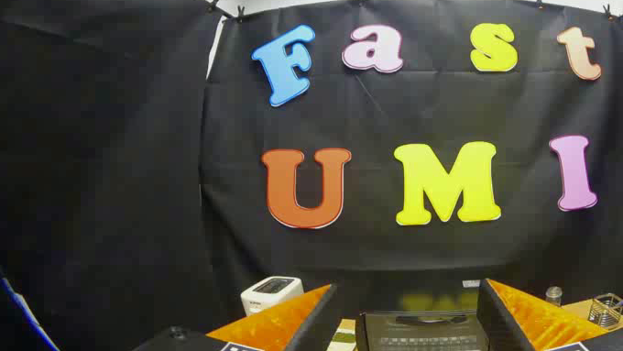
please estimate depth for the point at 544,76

0.717 metres

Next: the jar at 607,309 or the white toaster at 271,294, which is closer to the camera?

the jar

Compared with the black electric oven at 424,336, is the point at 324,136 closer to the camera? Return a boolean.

false

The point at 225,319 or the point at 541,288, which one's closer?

the point at 541,288

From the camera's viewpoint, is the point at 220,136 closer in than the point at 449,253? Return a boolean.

false

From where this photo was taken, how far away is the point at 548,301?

0.418 metres

